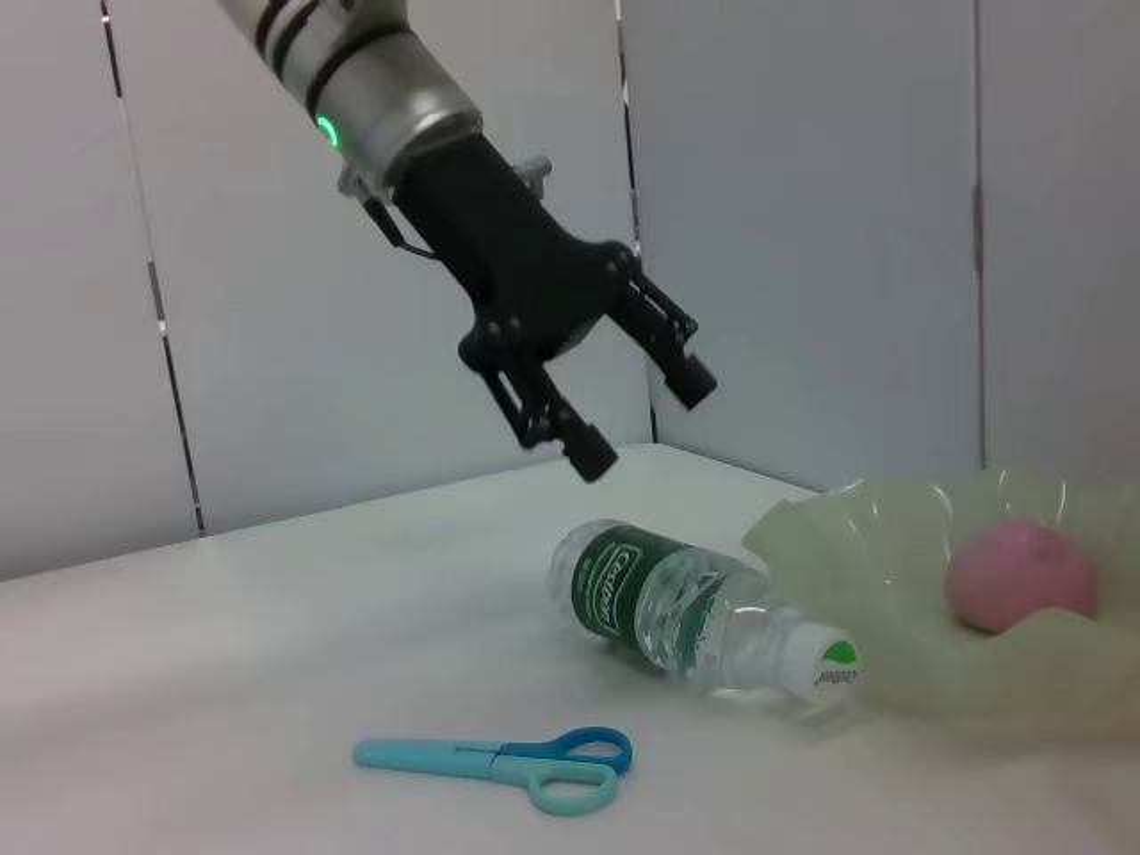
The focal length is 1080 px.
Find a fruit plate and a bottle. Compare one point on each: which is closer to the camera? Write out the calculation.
Fruit plate: pixel (861, 553), depth: about 58.1 cm
Bottle: pixel (686, 606), depth: about 48.1 cm
Comparison: 48.1 < 58.1
Closer to the camera: bottle
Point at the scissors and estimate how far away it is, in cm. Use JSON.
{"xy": [521, 765], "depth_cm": 44.3}
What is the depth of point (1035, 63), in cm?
55.1
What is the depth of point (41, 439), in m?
0.79
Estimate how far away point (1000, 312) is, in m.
0.60
